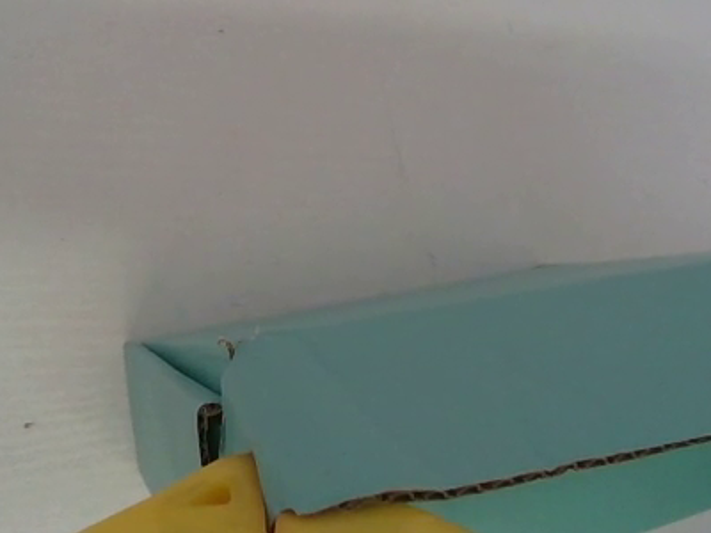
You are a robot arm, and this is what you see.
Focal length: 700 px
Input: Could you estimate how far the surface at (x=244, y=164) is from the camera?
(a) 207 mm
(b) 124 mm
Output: a
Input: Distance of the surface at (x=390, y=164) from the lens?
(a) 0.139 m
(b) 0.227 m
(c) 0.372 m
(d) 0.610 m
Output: b
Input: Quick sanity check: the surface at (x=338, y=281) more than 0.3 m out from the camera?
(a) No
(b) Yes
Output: a
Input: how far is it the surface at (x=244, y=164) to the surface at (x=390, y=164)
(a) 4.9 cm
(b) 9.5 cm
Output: a
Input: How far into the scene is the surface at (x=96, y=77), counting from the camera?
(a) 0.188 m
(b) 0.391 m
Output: a
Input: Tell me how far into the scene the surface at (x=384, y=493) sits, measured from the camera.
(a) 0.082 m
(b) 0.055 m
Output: a
